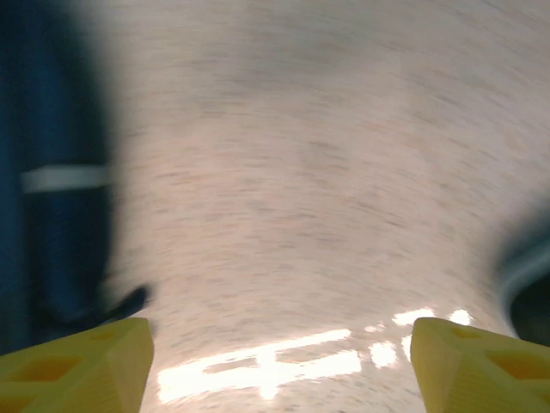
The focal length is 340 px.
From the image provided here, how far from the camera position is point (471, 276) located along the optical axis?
19.3 centimetres

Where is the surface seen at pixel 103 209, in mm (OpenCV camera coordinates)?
(-108, 0, 209)

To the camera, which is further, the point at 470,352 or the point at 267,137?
the point at 267,137

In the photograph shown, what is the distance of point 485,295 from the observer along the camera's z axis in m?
0.193

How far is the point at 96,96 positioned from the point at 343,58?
5.94 inches

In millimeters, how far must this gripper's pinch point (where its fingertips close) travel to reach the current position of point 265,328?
127

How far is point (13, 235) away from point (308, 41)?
0.624ft

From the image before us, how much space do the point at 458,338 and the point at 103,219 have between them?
202 mm

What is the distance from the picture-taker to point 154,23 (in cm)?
19.9

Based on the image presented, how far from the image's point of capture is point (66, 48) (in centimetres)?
19.4

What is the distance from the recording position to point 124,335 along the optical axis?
0.079 m

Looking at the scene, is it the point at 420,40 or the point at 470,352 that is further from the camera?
the point at 420,40

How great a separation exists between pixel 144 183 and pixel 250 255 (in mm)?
81

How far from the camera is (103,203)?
0.209m

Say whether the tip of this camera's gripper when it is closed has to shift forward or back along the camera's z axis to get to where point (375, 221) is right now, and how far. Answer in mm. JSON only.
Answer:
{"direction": "forward", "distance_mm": 103}

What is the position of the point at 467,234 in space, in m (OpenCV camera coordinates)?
(0.109, 0.014, 0.190)

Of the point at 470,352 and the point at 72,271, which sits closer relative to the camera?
the point at 470,352

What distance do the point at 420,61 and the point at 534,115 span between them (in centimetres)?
6.7

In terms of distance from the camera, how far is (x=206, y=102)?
201 millimetres

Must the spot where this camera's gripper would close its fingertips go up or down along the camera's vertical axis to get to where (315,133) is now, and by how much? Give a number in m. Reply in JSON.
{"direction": "up", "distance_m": 0.079}

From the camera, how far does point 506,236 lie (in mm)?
187

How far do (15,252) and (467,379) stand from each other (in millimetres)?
207

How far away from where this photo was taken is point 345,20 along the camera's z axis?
0.185 meters

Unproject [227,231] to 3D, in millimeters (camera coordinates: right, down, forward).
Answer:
(-30, 14, 209)

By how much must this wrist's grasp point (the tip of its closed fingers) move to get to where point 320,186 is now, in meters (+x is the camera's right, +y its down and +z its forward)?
(0.025, -0.049, 0.105)
